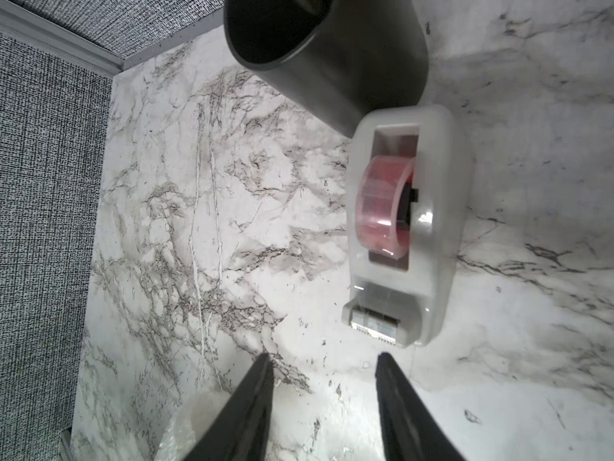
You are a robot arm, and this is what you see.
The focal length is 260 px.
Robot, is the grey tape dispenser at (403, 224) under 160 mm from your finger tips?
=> yes
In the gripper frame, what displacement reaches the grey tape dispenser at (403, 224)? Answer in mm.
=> right by 37 mm, up by 33 mm, forward by 47 mm
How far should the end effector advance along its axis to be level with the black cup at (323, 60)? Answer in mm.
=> 64 mm
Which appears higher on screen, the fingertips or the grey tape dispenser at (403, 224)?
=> the grey tape dispenser at (403, 224)
